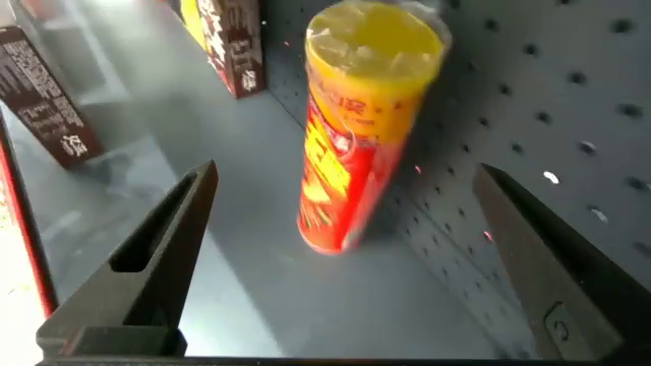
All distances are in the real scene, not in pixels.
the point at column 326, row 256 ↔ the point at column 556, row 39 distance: 25.6 cm
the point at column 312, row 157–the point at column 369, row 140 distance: 5.2 cm
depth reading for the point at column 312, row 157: 24.6 cm
